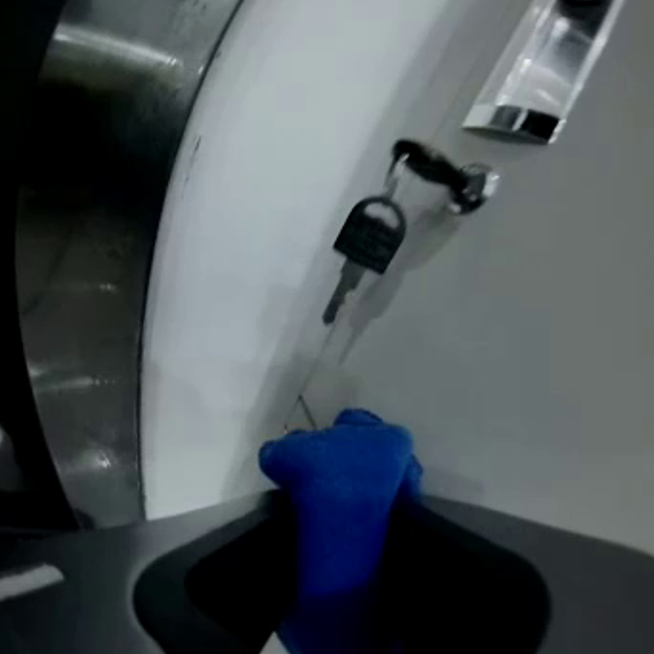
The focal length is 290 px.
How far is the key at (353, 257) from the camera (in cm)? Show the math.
Real span ≈ 2.0 cm
Endpoints: (335, 249), (382, 272)
Apparent span = √((382 − 335)² + (272 − 249)²) = 52 px
Depth = focal length × real span / apparent span = 290 × 2.0 / 52 = 11.2 cm
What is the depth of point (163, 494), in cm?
26.6
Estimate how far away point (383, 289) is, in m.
0.130
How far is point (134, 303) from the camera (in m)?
0.136
